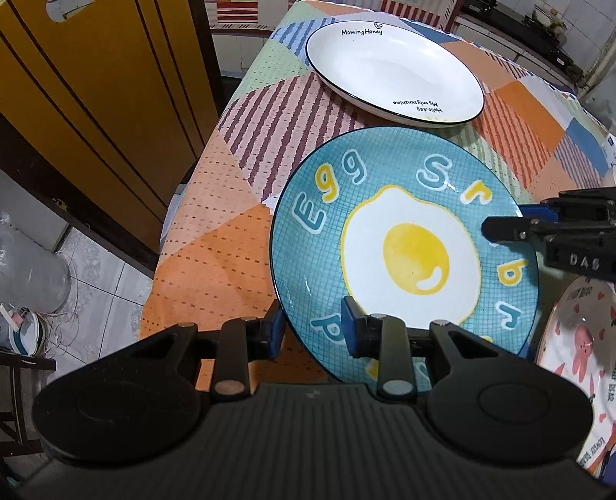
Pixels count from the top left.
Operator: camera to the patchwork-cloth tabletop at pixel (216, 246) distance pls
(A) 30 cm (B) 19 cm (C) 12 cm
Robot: (B) 19 cm
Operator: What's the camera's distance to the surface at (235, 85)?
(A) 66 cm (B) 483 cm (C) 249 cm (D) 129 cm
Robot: (D) 129 cm
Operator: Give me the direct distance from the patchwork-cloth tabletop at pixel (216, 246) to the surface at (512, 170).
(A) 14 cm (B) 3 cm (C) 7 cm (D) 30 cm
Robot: (D) 30 cm
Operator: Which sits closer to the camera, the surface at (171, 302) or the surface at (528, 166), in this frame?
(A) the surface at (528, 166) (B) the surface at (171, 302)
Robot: (B) the surface at (171, 302)
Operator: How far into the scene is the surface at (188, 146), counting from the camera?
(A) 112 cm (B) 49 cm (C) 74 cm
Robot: (B) 49 cm
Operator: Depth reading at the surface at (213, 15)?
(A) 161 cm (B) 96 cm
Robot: (B) 96 cm
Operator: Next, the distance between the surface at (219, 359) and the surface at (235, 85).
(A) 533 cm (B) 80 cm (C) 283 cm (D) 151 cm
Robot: (D) 151 cm
